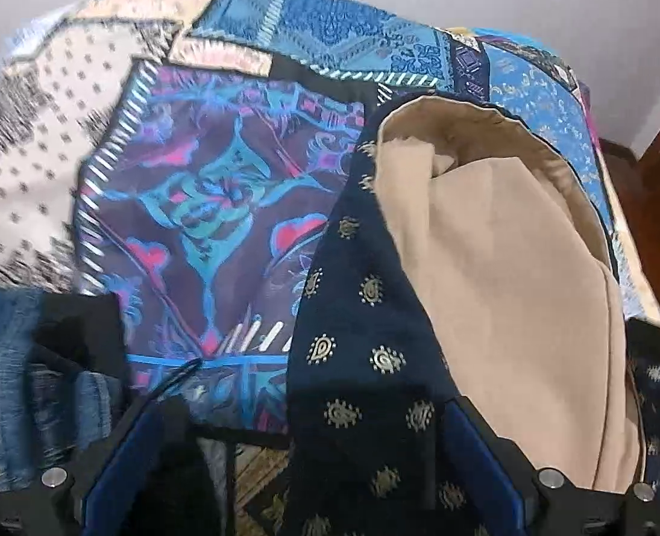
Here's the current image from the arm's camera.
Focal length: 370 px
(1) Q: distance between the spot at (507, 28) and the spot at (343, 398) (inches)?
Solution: 54.7 in
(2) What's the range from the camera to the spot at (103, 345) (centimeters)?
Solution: 16.6 cm
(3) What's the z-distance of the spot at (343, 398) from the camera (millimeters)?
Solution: 114 mm
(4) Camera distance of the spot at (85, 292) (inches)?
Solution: 7.5 in
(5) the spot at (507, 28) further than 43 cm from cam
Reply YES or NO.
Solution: YES
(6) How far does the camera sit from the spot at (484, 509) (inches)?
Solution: 2.8 in
